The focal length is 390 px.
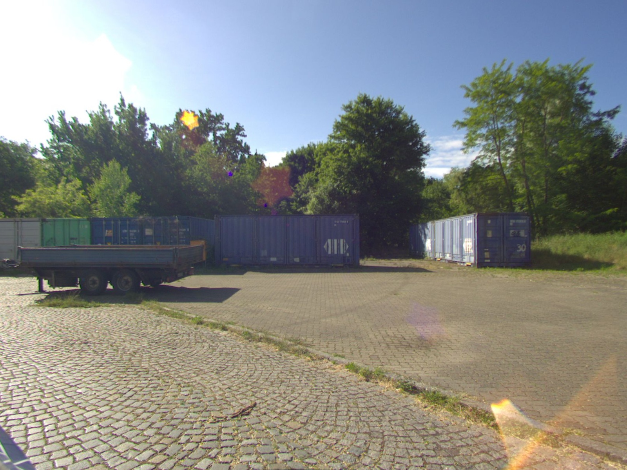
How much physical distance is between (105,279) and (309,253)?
9.83 metres

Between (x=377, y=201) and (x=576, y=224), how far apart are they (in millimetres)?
15848

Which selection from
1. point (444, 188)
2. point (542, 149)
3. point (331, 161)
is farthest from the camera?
point (444, 188)

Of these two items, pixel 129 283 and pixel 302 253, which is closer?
pixel 129 283

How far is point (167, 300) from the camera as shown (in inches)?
408

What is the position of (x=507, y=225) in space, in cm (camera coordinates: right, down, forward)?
(915, -46, 1887)

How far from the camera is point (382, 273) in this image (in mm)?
17284

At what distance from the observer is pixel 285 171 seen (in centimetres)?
6726

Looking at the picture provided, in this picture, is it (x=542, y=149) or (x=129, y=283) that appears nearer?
(x=129, y=283)

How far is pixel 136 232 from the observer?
61.1 ft

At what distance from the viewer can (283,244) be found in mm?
19114

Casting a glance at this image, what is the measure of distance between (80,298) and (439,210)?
139ft

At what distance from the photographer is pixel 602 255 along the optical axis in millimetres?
18352

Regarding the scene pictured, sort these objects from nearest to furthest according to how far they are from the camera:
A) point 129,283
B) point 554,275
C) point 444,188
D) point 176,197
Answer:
point 129,283 → point 554,275 → point 176,197 → point 444,188

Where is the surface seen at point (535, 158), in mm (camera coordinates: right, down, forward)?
(19756, -6623, 35634)

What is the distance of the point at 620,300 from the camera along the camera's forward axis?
30.8 feet

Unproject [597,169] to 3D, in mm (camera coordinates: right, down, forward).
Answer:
(21289, -4798, 30162)

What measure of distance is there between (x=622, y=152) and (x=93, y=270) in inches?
1449

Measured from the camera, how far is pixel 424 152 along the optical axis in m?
33.7

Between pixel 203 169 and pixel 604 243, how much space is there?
1368 inches

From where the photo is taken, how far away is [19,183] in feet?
128

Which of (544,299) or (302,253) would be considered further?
(302,253)

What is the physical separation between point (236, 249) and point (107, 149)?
93.3 ft
